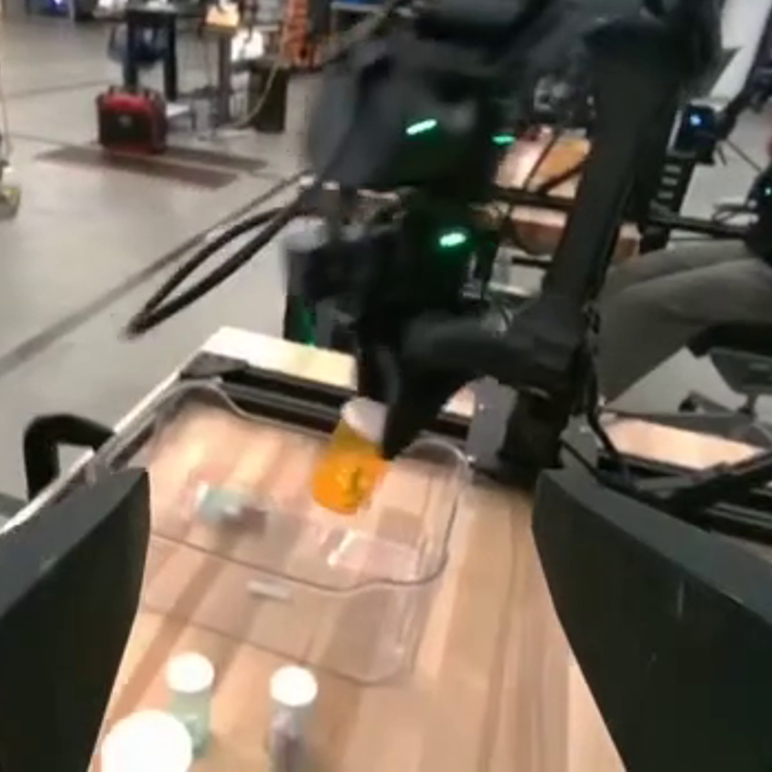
From the wrist camera's point of view, how high or low is the white-capped vial located at (190, 669) relative to the gripper's aim?
[1] down: 244 mm
[2] up: 244 mm
1
Please report the left/right offset of the white cap located at (151, 740) from the gripper.
[1] right: 84 mm
[2] left: 84 mm
2
The white-capped vial located at (190, 669) is to the right of the end effector, true?
[1] No
[2] Yes
1
Robot, how far forward along the gripper's pointing direction is the white-capped vial located at (190, 669) from your fingertips?
[1] 684 mm
[2] 401 mm
[3] 1167 mm
[4] 235 mm
4
By how much should the gripper move forward to bring its tips level with the white cap located at (151, 740)?
[1] 121 mm
[2] 188 mm
2
